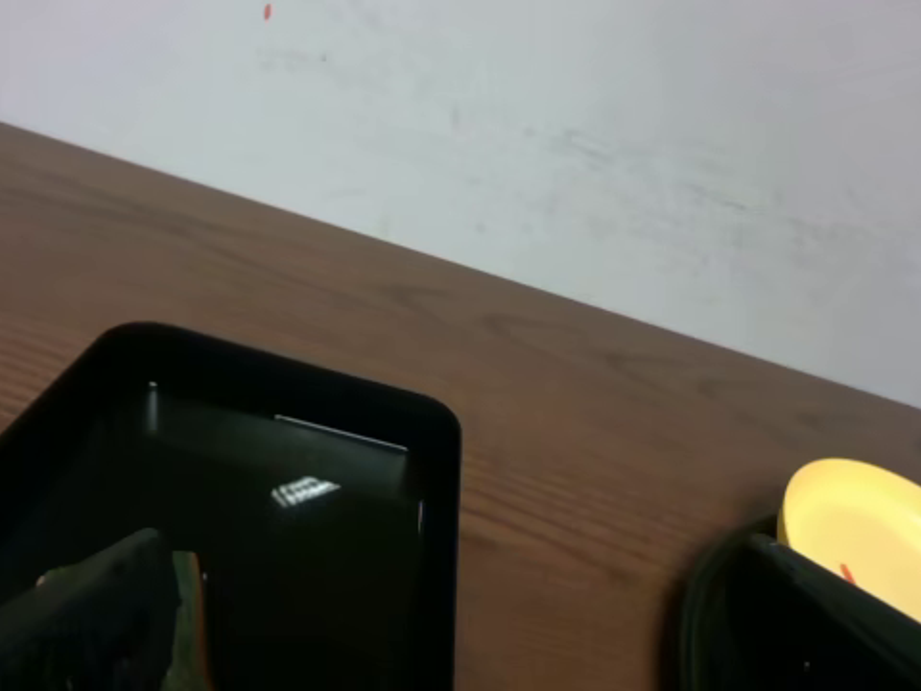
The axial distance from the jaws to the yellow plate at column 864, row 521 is 0.230 metres.
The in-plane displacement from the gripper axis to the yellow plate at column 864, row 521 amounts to 0.258 metres right and 0.196 metres down.
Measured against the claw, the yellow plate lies right.
